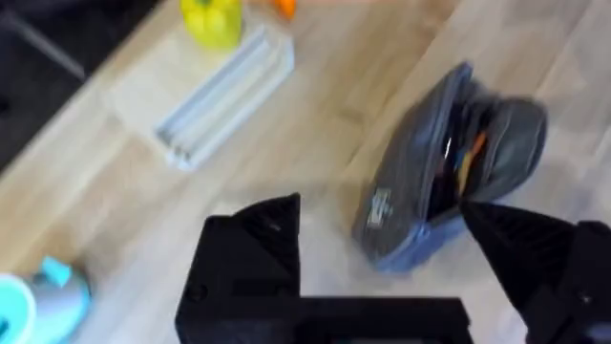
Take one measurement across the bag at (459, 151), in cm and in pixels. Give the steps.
True span ≈ 21.6 cm
Endpoints: (361, 246), (516, 98)
Apparent span = √((516 − 361)² + (246 − 98)²) = 214 px
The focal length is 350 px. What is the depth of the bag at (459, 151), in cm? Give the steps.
Depth = focal length × true span ÷ apparent span = 350 × 21.6 ÷ 214 = 35.3 cm
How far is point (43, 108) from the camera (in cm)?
140.3
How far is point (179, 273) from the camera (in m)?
0.39
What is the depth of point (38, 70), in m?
1.43
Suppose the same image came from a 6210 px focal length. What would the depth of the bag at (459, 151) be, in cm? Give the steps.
Depth = focal length × true span ÷ apparent span = 6210 × 21.6 ÷ 214 = 626.8 cm
